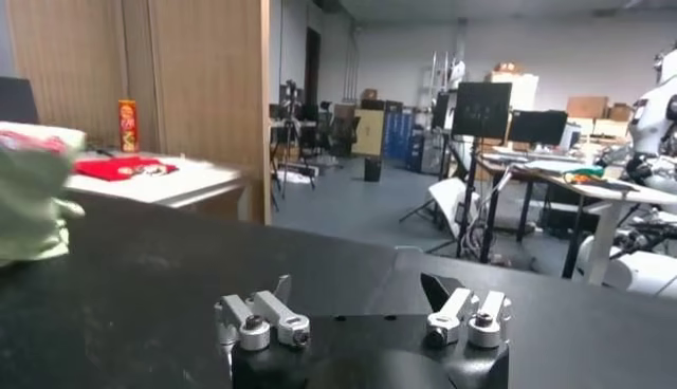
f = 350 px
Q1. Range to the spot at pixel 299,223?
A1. 317.6 cm

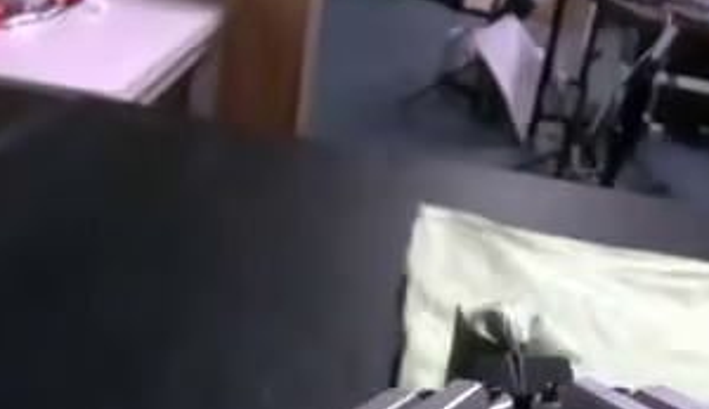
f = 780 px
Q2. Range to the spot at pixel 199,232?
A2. 50.5 cm

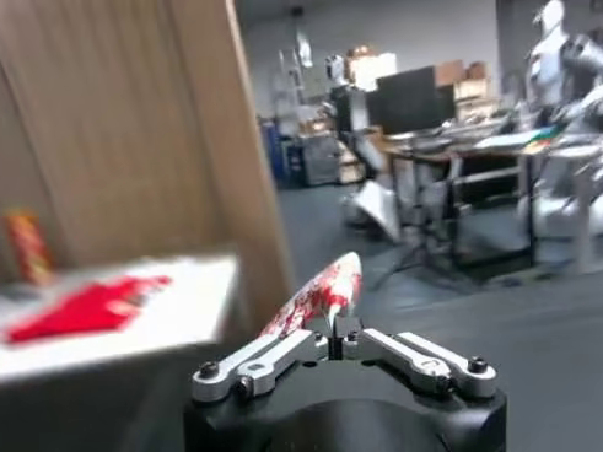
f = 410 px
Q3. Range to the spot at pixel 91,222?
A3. 133.2 cm

